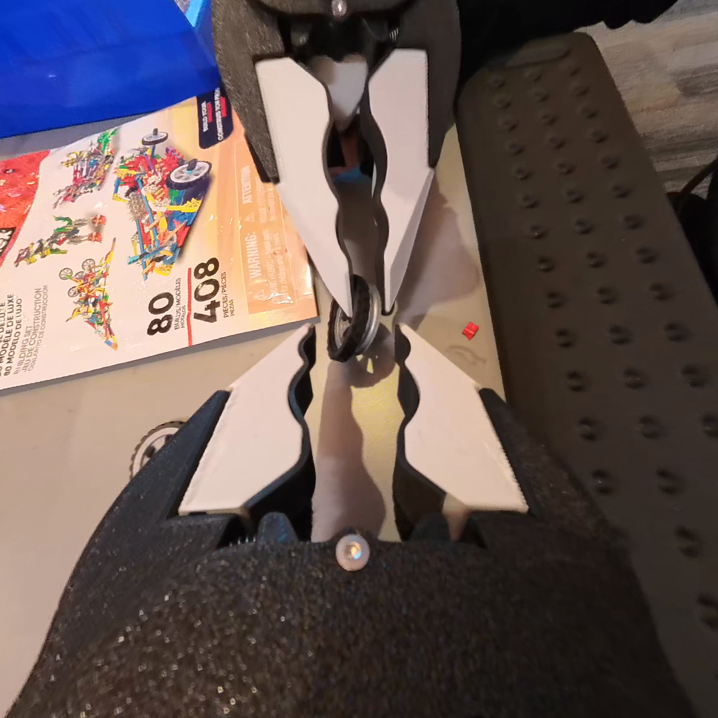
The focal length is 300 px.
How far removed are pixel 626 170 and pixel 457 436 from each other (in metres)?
0.21

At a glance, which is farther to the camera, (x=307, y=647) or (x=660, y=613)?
(x=660, y=613)

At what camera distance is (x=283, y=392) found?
0.09m

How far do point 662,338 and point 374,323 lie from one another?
0.14 metres

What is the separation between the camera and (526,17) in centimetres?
20.8

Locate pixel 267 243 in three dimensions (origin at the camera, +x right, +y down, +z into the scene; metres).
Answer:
(-0.062, -0.078, 0.204)

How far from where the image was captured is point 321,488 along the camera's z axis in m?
0.16

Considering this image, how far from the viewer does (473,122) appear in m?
0.21

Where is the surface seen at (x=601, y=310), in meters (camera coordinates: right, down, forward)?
(0.121, -0.024, 0.150)

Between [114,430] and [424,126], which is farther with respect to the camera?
[114,430]

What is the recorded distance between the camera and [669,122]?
1.12 metres

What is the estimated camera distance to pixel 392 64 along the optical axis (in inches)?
4.64

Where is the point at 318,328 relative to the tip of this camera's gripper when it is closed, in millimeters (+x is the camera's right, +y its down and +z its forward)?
(-26, -4, 41)

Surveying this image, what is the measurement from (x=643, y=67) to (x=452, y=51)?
1.90 meters

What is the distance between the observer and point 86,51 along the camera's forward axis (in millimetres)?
245

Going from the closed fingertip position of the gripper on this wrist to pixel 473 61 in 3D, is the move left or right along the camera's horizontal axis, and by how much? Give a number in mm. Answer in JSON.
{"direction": "right", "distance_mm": 86}

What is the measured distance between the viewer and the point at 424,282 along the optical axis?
192mm

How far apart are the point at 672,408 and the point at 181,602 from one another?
18.5cm

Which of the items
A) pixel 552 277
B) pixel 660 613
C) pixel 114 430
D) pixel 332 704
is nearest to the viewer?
pixel 332 704

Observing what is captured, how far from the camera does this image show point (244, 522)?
0.204 feet

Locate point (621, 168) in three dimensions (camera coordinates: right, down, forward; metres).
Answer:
(0.152, -0.110, 0.174)

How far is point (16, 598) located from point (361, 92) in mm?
318

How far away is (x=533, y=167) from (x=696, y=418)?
157mm

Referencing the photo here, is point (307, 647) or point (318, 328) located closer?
point (307, 647)

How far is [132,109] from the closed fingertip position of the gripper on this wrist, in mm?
342

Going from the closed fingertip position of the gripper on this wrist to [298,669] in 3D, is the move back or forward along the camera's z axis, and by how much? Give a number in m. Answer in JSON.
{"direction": "back", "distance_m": 0.112}

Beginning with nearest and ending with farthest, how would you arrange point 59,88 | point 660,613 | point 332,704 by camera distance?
point 332,704 → point 660,613 → point 59,88
